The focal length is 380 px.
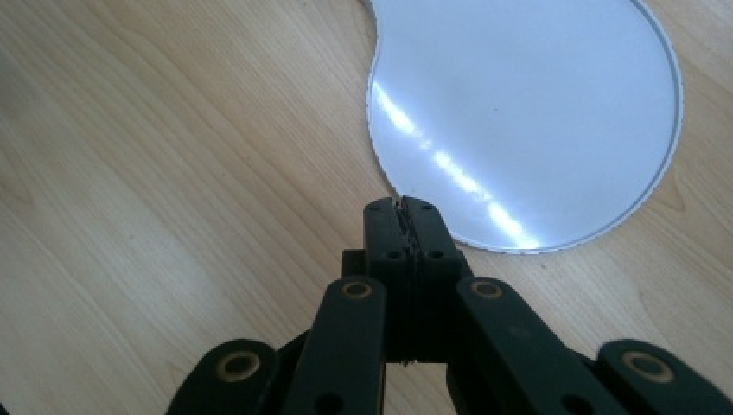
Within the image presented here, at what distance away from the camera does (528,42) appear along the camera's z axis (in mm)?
210

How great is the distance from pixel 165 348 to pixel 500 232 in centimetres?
21.1

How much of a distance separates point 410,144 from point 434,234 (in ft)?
0.412

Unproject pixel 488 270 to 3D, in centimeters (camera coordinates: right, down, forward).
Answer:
(7.0, 3.6, 21.5)

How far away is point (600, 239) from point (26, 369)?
0.359m

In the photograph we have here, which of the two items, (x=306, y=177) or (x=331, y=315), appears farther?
(x=306, y=177)

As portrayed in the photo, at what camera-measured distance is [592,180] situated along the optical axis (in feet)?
0.663

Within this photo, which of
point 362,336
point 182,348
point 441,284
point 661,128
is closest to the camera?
point 362,336

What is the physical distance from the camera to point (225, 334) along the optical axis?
0.745ft

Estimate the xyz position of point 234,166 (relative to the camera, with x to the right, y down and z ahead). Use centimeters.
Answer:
(-8.1, -2.5, 23.1)

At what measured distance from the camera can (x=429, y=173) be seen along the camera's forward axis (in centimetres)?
20.9

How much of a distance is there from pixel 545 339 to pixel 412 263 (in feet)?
0.108

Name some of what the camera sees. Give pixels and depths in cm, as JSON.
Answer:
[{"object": "round plate", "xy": [526, 113], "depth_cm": 20.7}]

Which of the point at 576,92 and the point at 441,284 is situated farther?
the point at 576,92

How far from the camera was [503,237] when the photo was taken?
8.01 inches

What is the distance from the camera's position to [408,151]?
0.210m

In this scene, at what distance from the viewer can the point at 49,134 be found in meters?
0.243

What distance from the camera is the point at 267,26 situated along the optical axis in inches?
9.18
